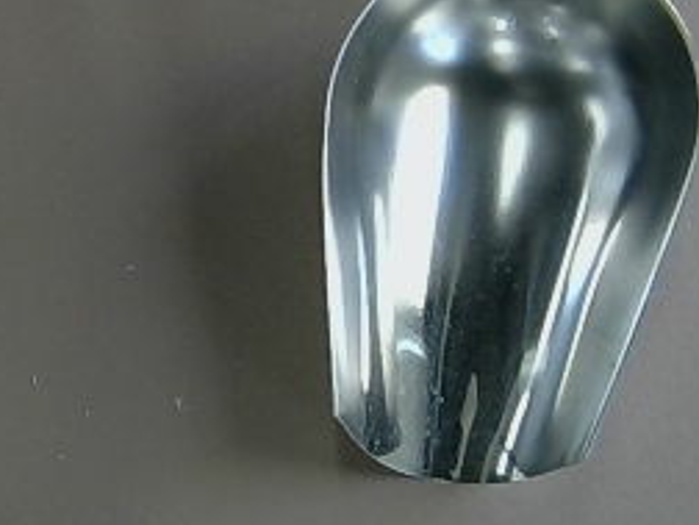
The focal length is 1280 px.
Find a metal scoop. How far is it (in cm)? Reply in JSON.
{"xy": [508, 145], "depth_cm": 35.0}
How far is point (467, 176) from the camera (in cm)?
35.2
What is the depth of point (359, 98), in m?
0.342
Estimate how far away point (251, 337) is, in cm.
37.2
